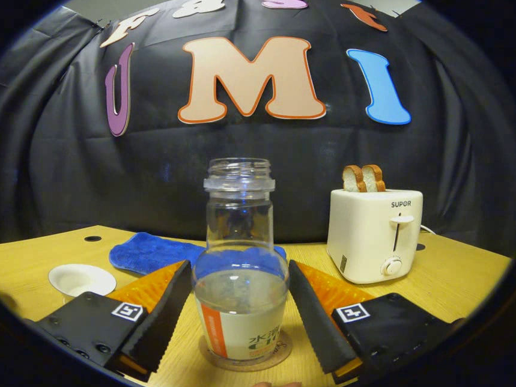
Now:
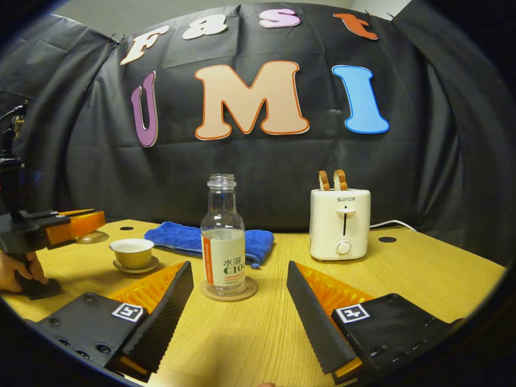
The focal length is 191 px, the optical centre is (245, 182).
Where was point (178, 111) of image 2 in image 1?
[157, 90]
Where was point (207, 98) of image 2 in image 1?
[196, 72]
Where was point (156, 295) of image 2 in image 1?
on the gripper
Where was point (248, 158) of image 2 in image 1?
[248, 148]
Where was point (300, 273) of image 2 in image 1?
on the gripper
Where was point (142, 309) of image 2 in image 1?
on the gripper
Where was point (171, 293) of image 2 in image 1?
on the gripper
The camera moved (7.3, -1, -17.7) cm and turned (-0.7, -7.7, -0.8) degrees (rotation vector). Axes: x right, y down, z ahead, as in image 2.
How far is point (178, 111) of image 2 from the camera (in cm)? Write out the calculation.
Same point in image 1: (157, 90)
Lens distortion: too large to triangulate
Depth by eye ~ 67.8 cm
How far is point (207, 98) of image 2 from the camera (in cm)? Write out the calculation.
Same point in image 1: (196, 72)
Lens distortion: too large to triangulate
Depth by eye ~ 65.8 cm
